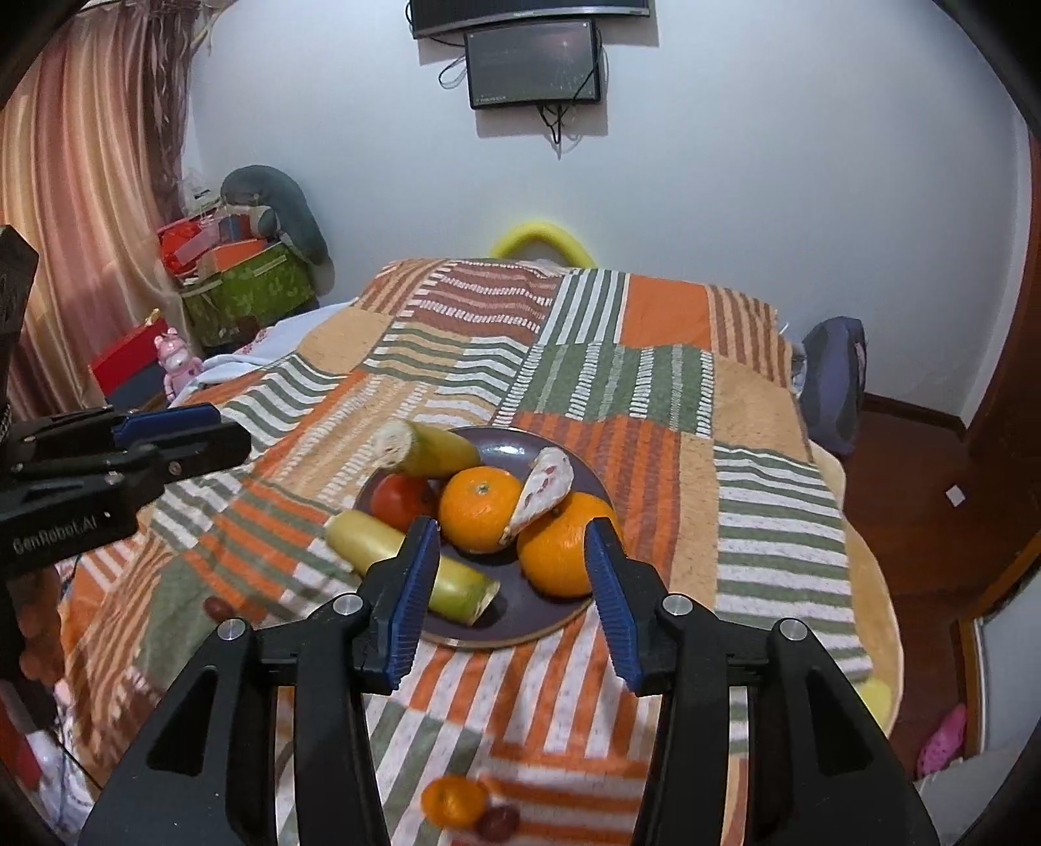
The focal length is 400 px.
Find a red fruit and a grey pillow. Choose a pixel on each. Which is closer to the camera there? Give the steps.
Red fruit: at (404, 498), depth ≈ 26.0 cm
Grey pillow: at (287, 215), depth ≈ 123.3 cm
Compare the depths: 26.0 < 123.3
Closer: red fruit
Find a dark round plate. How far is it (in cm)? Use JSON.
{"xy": [589, 479], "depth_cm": 31.0}
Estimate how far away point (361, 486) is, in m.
0.324
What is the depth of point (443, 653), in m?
0.221
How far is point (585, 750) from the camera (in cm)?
17.2
